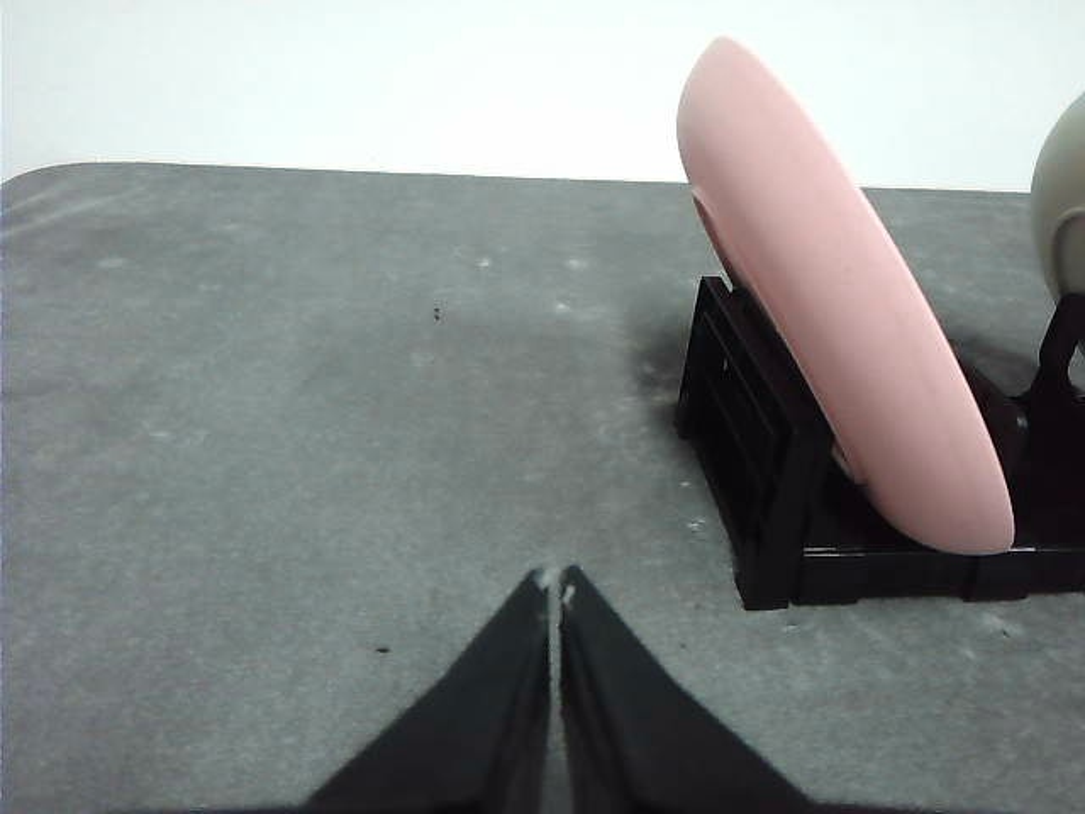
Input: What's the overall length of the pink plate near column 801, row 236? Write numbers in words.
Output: Seventeen centimetres.
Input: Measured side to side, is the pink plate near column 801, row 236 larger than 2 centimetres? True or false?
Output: True.
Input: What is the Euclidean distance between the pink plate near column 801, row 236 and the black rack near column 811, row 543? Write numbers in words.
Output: Twelve centimetres.
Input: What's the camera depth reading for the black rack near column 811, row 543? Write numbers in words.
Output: Twenty-seven centimetres.
